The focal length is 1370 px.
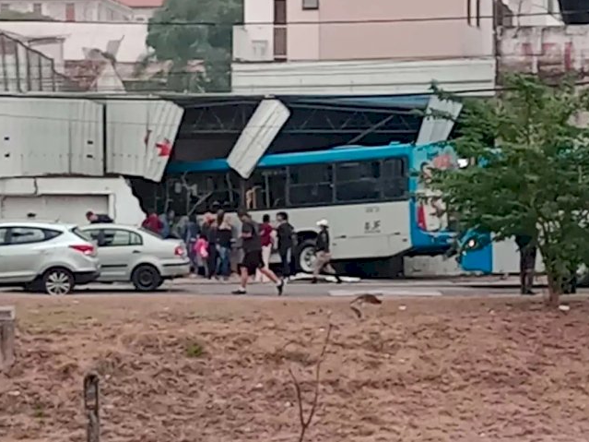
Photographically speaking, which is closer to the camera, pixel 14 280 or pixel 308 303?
pixel 308 303

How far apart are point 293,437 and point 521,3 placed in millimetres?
51091

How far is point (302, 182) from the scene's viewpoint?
3397 centimetres

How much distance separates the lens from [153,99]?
3885 cm

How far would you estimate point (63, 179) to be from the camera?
1574 inches

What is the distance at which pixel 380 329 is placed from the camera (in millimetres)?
17373

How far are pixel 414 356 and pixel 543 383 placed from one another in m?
1.59

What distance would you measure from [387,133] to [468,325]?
20.9 m

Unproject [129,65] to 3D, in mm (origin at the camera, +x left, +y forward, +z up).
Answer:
(7277, 60450, 6830)

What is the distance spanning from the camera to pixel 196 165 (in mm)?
36786

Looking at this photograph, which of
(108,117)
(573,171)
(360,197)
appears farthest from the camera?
(108,117)

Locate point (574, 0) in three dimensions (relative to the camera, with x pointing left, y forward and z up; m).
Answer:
(-9.76, 47.73, 7.68)

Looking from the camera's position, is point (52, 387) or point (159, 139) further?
point (159, 139)

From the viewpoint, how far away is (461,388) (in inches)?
632

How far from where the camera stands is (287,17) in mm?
53688

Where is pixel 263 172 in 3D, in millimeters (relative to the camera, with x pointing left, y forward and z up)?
(795, 34783, 1240)

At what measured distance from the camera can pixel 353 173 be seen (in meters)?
33.2

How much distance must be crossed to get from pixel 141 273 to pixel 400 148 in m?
8.28

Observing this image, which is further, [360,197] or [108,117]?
[108,117]

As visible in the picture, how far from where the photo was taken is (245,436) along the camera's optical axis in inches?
572

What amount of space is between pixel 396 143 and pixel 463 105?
600 inches

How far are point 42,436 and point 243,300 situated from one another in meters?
5.79

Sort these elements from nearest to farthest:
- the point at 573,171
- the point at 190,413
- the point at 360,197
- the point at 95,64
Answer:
the point at 190,413 < the point at 573,171 < the point at 360,197 < the point at 95,64
